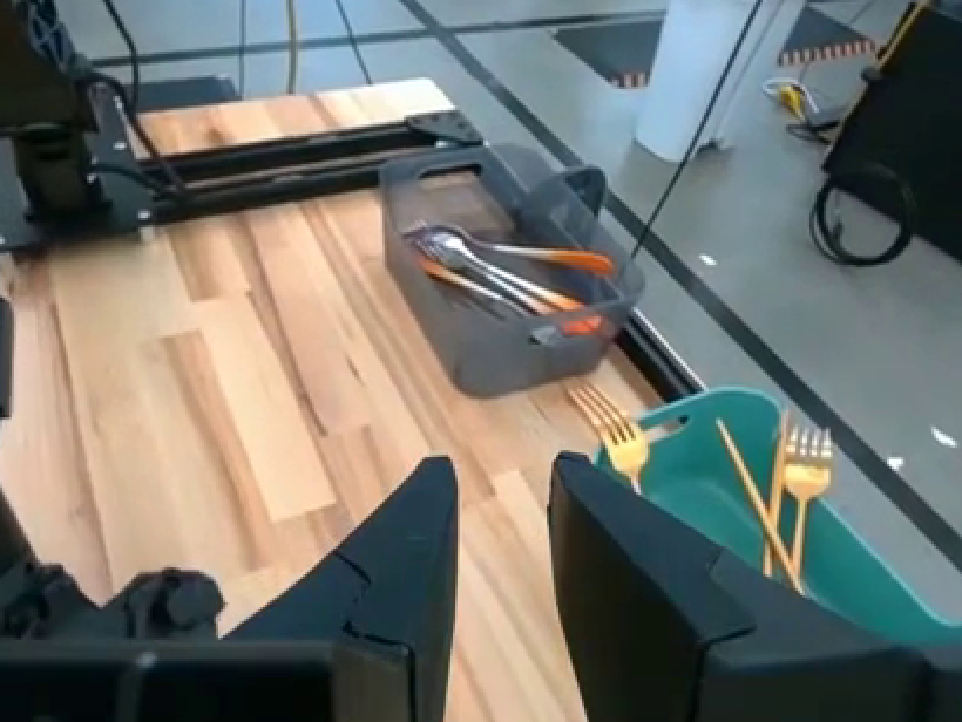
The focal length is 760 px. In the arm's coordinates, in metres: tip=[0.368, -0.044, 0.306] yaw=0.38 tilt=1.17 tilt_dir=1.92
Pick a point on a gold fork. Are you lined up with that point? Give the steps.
Gold fork: at (613, 423)
Where the gripper would land if lowered vertically: below the picture
Gap right in the picture ≈ 0.109 m
Gap up in the picture ≈ 0.219 m
Picture right, in the arm's axes = (cos(yaw), sin(yaw)) = (cos(0.38), sin(0.38)) = (0.929, 0.371)
Picture up, in the arm's axes = (-sin(yaw), cos(yaw)) = (-0.371, 0.929)
Move = gap right × picture right + gap up × picture up = 0.109 × (0.929, 0.371) + 0.219 × (-0.371, 0.929) = (0.020, 0.244) m
Goal = tip + move = (0.368, -0.044) + (0.020, 0.244) = (0.388, 0.200) m
Length of the move = √(0.020² + 0.244²) = 0.245 m
Lined up (within 0.02 m)? 0.245 ≥ 0.02, so no
